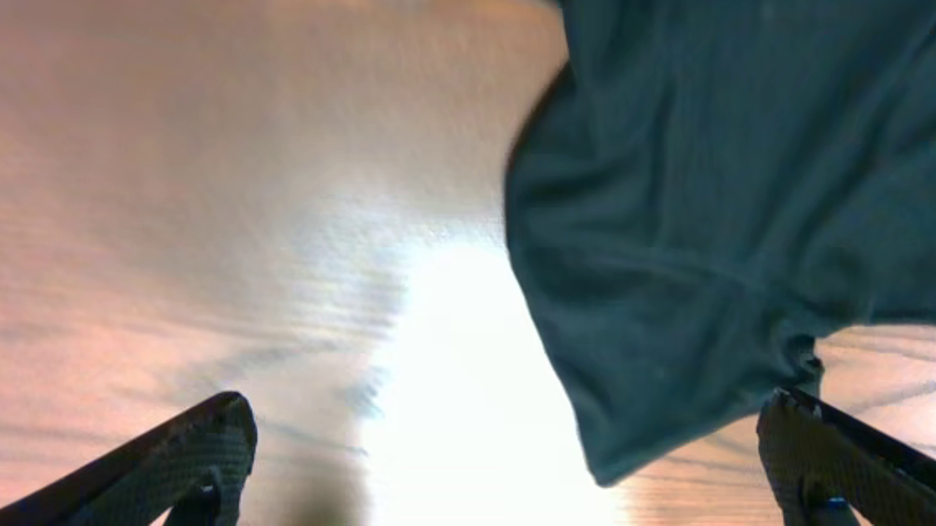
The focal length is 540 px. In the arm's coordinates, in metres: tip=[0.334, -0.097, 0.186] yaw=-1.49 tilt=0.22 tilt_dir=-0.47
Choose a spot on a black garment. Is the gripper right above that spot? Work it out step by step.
Black garment: at (772, 186)
Where the gripper would land: (464, 191)
Gap right in the image ≈ 0.170 m
Gap up in the image ≈ 0.002 m
Image right, in the arm's axes = (cos(yaw), sin(yaw)) = (cos(-1.49), sin(-1.49)) = (0.081, -0.997)
Image up, in the arm's axes = (-sin(yaw), cos(yaw)) = (0.997, 0.081)
Move = gap right × image right + gap up × image up = 0.170 × (0.081, -0.997) + 0.002 × (0.997, 0.081) = (0.016, -0.169) m
Goal = tip + move = (0.334, -0.097) + (0.016, -0.169) = (0.350, -0.266) m
Length of the move = √(0.016² + (-0.169)²) = 0.170 m
Lined up (within 0.02 m)? 0.170 ≥ 0.02, so no
